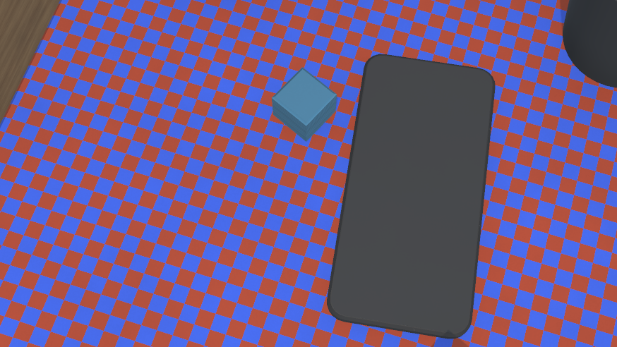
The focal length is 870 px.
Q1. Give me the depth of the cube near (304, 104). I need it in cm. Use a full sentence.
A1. The range from the camera to the cube near (304, 104) is 46.2 cm.

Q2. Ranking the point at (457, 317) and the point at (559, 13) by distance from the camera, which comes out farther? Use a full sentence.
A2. Comparing the point at (559, 13) and the point at (457, 317), the more distant object is the point at (559, 13).

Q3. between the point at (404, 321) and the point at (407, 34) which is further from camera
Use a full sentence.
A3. Between the point at (404, 321) and the point at (407, 34), the object deeper in the scene is the point at (407, 34).

